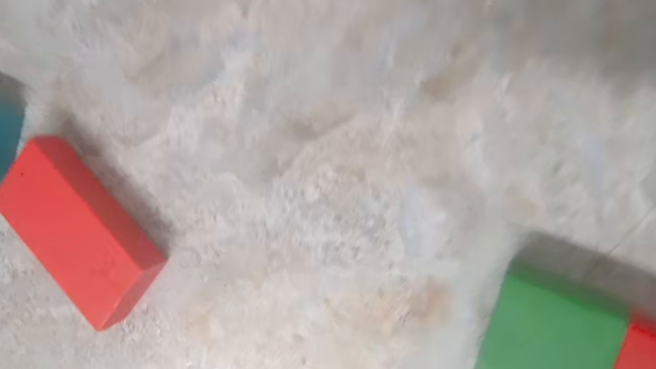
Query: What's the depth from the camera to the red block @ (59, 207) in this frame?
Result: 23.5 centimetres
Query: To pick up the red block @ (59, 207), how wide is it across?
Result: 3.4 centimetres
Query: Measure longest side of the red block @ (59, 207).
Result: 6.4 centimetres
